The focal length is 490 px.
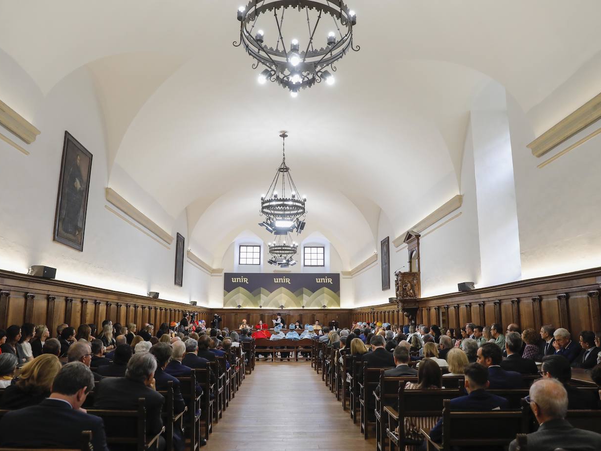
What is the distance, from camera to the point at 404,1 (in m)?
7.96

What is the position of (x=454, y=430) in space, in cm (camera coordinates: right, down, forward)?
(101, 134, 322)

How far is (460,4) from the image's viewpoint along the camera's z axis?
25.0 feet

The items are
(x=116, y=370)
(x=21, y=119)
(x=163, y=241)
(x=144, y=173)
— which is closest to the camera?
(x=116, y=370)

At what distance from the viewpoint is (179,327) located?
14857 millimetres

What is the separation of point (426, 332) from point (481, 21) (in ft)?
22.9

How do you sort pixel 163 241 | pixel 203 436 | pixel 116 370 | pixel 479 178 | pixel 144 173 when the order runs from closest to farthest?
pixel 116 370 < pixel 203 436 < pixel 479 178 < pixel 144 173 < pixel 163 241

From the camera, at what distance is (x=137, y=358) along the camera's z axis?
148 inches

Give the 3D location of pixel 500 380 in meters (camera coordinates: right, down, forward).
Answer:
(1.76, 1.36, 4.32)

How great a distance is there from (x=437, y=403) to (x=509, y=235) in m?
6.64

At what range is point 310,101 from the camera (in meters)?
12.6

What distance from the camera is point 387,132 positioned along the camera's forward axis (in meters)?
13.0

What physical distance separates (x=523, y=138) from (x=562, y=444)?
7.18m

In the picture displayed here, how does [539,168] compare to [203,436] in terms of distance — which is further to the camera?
[539,168]

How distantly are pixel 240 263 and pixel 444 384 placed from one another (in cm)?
2514

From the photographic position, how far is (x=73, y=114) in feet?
31.3

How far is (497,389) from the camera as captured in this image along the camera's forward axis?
4.23 meters

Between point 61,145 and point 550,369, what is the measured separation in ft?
28.7

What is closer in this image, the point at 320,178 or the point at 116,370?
the point at 116,370

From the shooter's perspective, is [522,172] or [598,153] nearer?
[598,153]

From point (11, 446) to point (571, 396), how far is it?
11.6 feet

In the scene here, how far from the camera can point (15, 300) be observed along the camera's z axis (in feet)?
25.2

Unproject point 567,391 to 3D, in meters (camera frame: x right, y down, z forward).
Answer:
(1.92, 1.20, 3.54)
